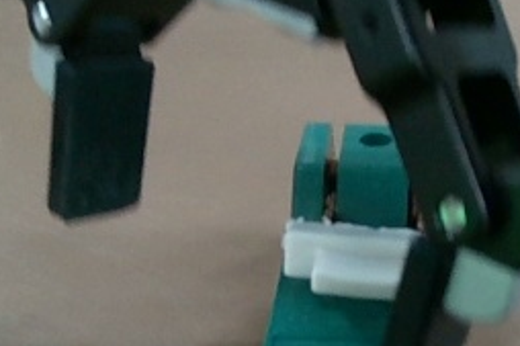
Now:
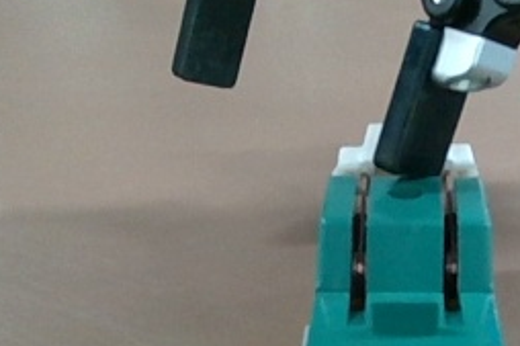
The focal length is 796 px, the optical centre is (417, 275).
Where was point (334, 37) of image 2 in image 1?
out of view
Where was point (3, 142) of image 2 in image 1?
[2, 76]
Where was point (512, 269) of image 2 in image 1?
hidden
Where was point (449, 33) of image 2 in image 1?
moved
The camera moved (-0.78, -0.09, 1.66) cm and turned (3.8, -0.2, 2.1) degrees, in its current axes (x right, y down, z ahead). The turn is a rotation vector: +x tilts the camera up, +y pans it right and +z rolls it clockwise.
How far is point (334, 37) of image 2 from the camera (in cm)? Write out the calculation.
In image 1: out of view, so can't triangulate
Depth by eye ≈ 51.7 cm
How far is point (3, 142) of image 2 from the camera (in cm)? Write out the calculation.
In image 1: (2, 76)
Lens distortion: small
With the camera's turn undone = (2, 76) rotated by (-3.8, 0.2, -2.1) degrees = (5, 147)
Shift in y = 147 − 142 = 5 px, too small to triangulate
Depth by eye ≈ 36.5 cm
